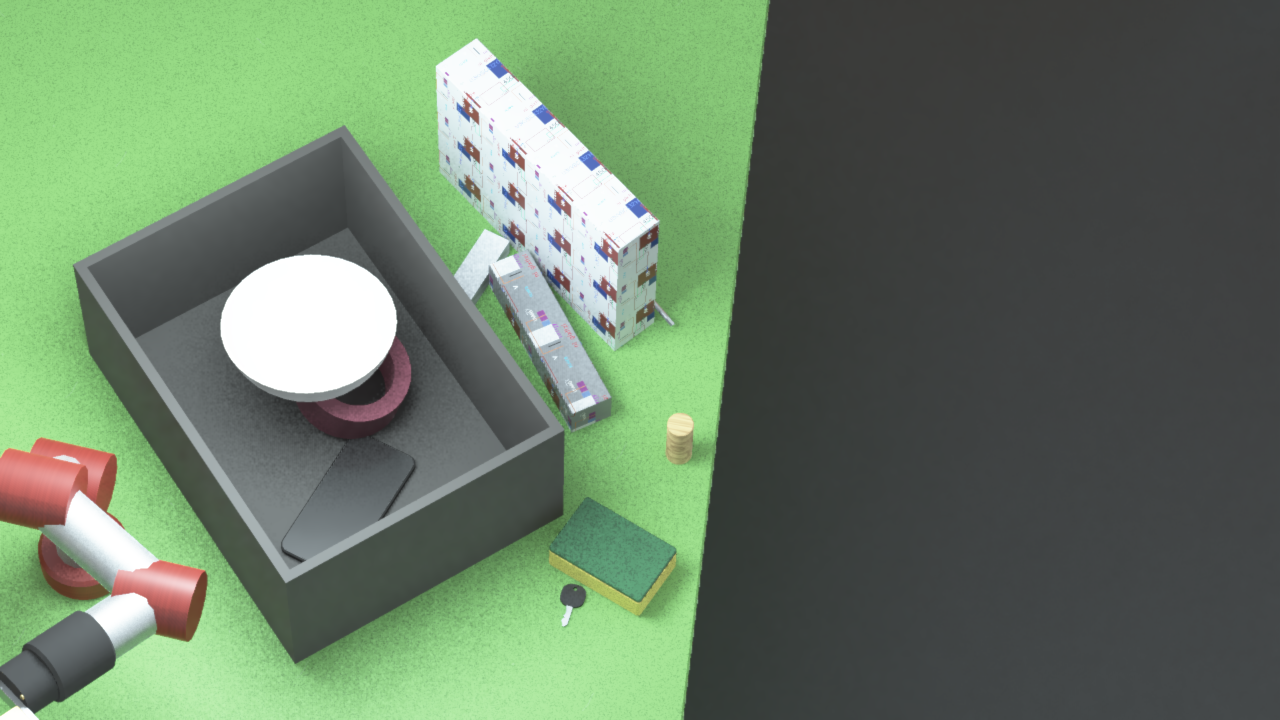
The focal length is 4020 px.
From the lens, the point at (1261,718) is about 4.5 m away.
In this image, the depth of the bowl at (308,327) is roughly 3.9 m.
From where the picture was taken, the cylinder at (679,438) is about 3.9 m away.
